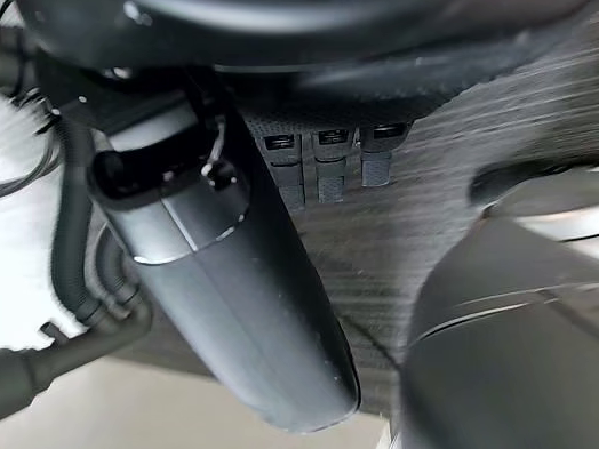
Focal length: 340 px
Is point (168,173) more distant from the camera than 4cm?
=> Yes.
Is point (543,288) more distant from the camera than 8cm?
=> Yes.
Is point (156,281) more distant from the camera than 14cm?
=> No.
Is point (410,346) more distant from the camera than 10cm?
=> Yes.
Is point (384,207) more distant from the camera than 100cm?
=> No.
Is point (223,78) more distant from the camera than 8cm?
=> No.
